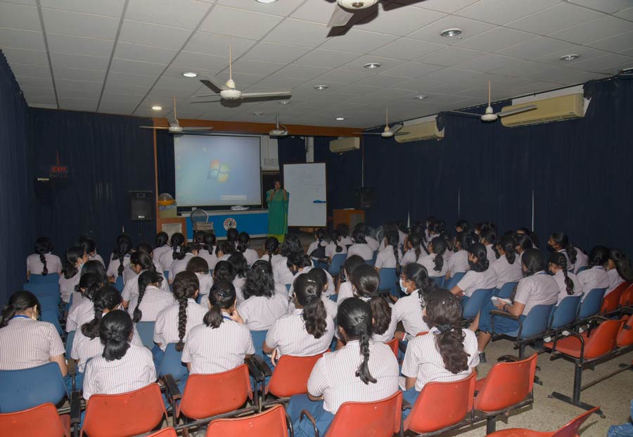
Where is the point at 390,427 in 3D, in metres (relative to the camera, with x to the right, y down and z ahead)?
(0.39, 1.09, 2.20)

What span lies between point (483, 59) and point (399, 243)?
3.85 meters

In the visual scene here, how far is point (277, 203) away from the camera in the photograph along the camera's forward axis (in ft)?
37.5

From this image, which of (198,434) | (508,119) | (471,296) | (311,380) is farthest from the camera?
(508,119)

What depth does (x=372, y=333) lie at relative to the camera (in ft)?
7.66

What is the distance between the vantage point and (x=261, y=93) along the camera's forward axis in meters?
4.91

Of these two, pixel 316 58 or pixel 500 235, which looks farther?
pixel 500 235

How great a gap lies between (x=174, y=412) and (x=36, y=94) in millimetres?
6447

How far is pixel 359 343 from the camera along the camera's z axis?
7.37ft

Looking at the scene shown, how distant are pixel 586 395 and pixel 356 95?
5172 mm

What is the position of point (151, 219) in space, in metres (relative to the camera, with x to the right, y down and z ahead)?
(-3.60, 0.02, 9.19)

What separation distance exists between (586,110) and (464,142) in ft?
8.22

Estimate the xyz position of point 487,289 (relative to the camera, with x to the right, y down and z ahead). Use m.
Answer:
(1.75, 0.73, 4.31)

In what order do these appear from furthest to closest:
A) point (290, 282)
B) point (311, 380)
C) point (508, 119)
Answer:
1. point (508, 119)
2. point (290, 282)
3. point (311, 380)

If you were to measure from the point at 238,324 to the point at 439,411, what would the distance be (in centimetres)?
134

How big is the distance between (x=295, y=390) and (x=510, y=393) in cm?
135

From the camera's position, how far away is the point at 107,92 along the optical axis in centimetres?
665

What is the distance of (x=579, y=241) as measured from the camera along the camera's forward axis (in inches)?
268

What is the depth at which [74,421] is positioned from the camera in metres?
2.25

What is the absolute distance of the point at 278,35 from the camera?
4.12m

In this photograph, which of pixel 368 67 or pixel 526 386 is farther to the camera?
pixel 368 67

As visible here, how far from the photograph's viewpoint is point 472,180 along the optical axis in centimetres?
868
